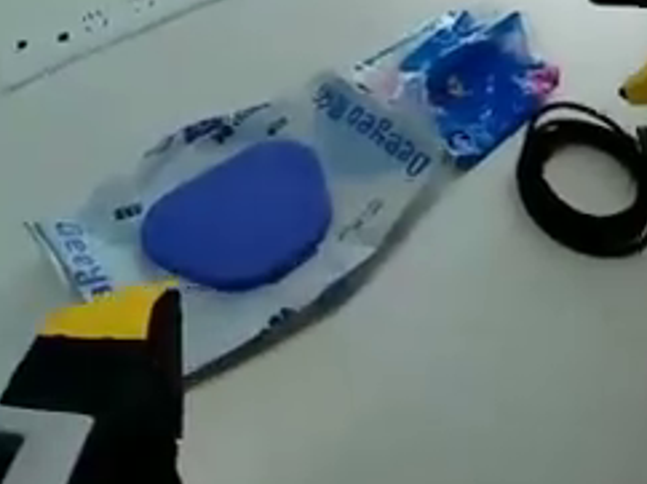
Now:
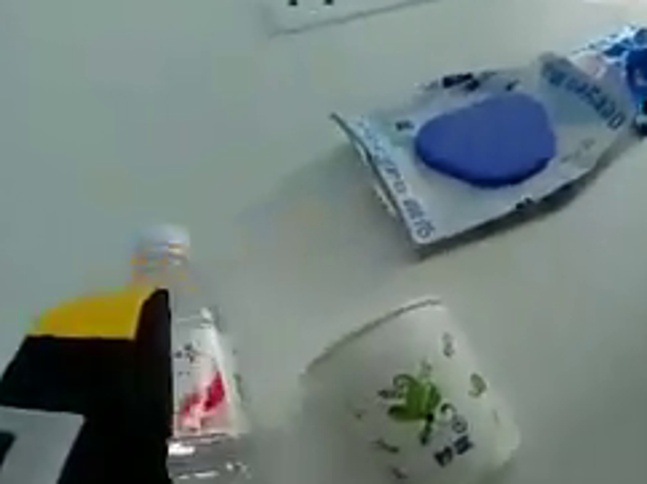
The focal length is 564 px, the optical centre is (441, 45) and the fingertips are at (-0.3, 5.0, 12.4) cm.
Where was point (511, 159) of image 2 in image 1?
[270, 244]
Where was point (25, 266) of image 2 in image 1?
out of view
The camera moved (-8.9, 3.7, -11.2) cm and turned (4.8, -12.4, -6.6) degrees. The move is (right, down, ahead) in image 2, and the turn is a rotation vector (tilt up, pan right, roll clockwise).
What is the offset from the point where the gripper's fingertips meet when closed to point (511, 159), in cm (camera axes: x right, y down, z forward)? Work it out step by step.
Match in image 1: (270, 244)
Lens distortion: too large to triangulate
Estimated depth: about 37.4 cm
Right of the camera: about 4.7 cm
Down from the camera: about 7.7 cm
From the fingertips = (right, down, depth) - fingertips = (4.7, 7.7, 37.4) - (-0.3, 5.0, 12.4) = (5.0, 2.7, 25.0) cm
Between the fingers? no
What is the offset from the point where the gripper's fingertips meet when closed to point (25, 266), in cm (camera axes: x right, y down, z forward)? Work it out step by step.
Match in image 1: out of view, so can't triangulate
Estimated depth: about 23.6 cm
Right of the camera: about -23.5 cm
Down from the camera: about 12.5 cm
From the fingertips = (right, down, depth) - fingertips = (-23.5, 12.5, 23.6) - (-0.3, 5.0, 12.4) = (-23.2, 7.5, 11.2) cm
Between the fingers? no
